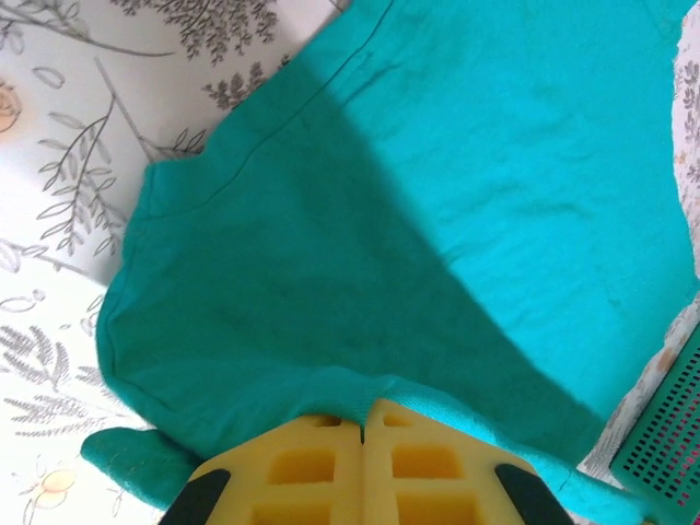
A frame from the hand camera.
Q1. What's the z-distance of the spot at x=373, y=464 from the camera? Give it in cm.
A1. Around 6.5 cm

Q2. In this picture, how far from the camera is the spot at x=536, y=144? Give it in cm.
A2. Around 25.7 cm

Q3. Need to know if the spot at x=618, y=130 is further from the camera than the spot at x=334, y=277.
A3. Yep

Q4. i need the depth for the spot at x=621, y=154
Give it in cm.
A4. Around 32.3 cm

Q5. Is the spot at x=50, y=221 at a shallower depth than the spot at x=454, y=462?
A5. Nope

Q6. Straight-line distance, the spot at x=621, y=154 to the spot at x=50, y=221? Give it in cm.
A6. Around 36.2 cm

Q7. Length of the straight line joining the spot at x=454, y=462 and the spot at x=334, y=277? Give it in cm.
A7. Around 13.8 cm

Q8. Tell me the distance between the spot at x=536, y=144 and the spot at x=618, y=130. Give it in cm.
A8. Around 10.0 cm

